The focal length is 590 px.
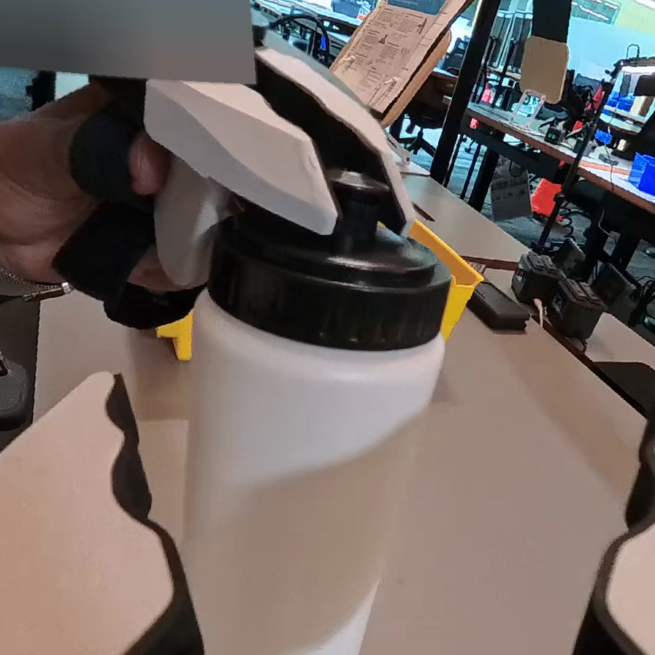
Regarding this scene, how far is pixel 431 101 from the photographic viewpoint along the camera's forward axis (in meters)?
4.619

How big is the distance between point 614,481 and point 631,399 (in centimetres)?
18.7

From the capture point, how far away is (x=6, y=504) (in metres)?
0.089

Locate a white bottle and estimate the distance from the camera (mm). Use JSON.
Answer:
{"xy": [307, 455], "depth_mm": 149}

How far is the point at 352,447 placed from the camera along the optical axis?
149 mm

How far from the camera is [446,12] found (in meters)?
1.217

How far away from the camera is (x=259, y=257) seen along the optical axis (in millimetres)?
142

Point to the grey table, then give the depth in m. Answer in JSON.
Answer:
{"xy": [511, 455], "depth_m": 0.493}

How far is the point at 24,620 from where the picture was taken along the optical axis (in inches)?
2.76

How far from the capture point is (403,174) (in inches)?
52.95

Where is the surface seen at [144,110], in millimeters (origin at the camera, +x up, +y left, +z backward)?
(51, 43, -159)

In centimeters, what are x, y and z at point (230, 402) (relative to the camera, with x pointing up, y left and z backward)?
(-2.0, 2.3, -14.9)

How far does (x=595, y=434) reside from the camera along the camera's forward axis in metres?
0.550
